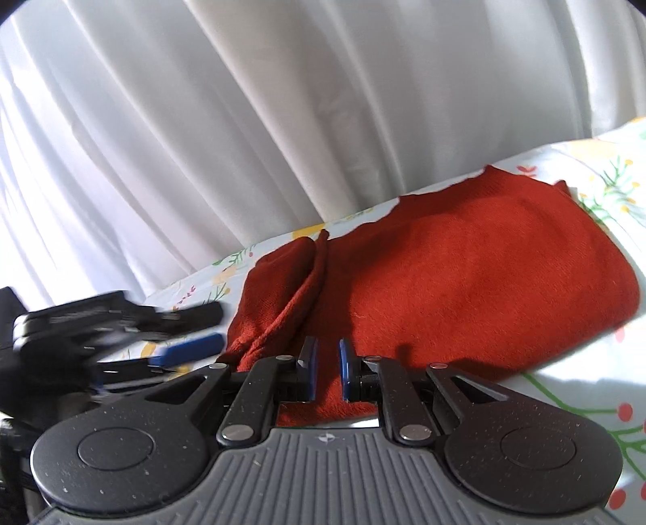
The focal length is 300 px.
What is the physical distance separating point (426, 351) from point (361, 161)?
32.2 centimetres

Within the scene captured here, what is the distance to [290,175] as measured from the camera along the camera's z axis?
440mm

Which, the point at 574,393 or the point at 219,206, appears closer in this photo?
the point at 574,393

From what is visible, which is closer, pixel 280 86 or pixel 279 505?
pixel 279 505

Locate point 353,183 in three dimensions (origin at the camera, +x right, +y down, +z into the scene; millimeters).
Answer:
(38, -139, 444)

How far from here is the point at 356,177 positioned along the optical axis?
439 mm

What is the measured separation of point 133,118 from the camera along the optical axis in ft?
1.314

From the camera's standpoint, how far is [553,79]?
25.6cm

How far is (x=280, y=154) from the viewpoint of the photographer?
0.419 metres

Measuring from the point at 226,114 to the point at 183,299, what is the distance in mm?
360

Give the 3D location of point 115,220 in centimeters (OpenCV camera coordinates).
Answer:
(-50.6, -12.8, 57.7)

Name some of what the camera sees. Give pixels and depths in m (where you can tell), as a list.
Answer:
- rust-red knit garment [464,275]: 0.211 m
- floral sheet [606,363]

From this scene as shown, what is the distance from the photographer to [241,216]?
512 millimetres

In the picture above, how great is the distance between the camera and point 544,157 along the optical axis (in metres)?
0.279

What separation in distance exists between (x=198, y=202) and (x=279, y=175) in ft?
0.598

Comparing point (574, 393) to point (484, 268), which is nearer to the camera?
point (574, 393)

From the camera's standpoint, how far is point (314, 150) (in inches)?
15.49

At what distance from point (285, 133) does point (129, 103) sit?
0.309 m
